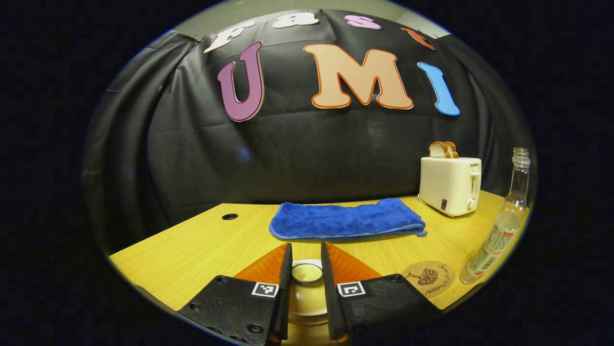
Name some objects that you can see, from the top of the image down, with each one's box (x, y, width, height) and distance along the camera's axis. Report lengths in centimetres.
decorative letter: [218, 41, 46, 81]; 43.4 cm
decorative letter: [303, 44, 110, 65]; 34.2 cm
blue towel: [269, 198, 158, 42]; 27.0 cm

